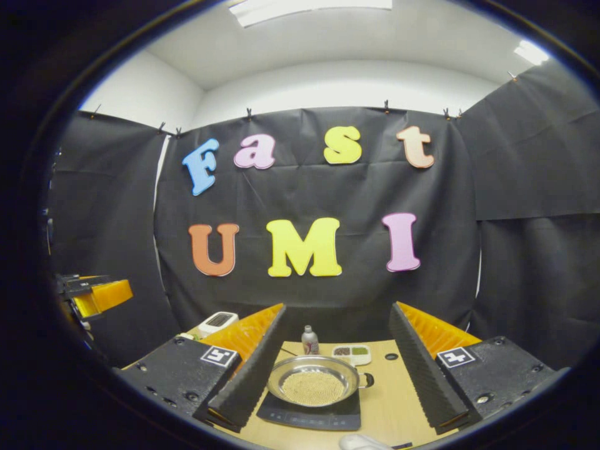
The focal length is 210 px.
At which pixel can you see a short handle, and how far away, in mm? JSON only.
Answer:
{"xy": [368, 378], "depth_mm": 458}

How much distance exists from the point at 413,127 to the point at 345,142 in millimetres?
454

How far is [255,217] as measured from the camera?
3.376 ft

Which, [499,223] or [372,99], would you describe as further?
[372,99]

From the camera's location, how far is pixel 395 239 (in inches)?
34.33

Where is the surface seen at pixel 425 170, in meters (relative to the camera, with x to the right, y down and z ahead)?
(0.663, -0.342, 0.904)

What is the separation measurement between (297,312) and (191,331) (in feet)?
2.121

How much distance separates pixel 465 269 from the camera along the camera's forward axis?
74.7 centimetres

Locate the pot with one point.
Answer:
(314, 384)

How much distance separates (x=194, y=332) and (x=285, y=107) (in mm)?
1696

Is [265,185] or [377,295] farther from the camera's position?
[265,185]

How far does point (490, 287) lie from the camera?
0.614 m

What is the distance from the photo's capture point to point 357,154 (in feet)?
3.282

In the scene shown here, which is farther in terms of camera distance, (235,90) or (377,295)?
(235,90)

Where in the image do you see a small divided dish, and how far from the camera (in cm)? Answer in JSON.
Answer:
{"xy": [352, 354], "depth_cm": 67.1}

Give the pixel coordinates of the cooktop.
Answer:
(310, 417)

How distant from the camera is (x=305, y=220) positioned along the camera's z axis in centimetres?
98.4

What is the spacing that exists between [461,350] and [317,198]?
0.970m

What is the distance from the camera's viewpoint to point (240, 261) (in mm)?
995

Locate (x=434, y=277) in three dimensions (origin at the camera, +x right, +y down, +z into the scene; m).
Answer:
(0.643, 0.294, 0.802)

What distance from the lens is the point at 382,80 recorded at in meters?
1.112

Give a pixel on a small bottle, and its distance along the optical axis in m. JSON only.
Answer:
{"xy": [310, 340], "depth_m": 0.652}
